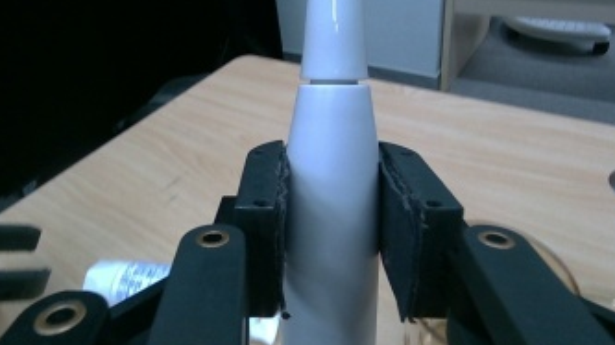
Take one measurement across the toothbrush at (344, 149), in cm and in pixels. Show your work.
Physical size ≈ 2.1 cm
Edge pixels: (287, 148), (378, 150)
Size in pixels = √((378 − 287)² + (150 − 148)²) = 91 px
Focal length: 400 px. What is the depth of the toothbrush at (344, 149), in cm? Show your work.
Distance = focal length × physical size ÷ size in pixels = 400 × 2.1 ÷ 91 = 9.2 cm
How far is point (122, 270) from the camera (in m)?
0.311
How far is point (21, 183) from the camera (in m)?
1.104
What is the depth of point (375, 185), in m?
0.094
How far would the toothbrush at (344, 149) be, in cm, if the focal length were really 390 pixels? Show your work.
Distance = focal length × physical size ÷ size in pixels = 390 × 2.1 ÷ 91 = 9.0 cm
